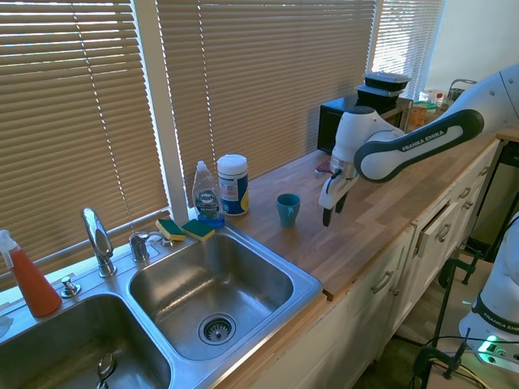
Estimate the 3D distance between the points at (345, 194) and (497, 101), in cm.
45.1
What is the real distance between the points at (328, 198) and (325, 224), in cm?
13.6
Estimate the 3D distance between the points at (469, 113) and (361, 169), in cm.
23.1
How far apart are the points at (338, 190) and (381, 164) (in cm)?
18.6
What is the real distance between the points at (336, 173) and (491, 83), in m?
0.370
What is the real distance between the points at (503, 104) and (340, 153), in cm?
34.6
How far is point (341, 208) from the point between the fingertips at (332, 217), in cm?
4.5
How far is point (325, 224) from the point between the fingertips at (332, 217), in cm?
4.9
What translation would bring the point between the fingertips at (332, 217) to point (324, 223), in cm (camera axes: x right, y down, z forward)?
-3.0, 1.4, -3.6
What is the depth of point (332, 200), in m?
0.863
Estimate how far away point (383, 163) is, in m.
0.708
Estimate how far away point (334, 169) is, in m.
0.875
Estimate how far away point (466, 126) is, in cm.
62.4
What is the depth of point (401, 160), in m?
0.696
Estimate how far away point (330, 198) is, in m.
0.853
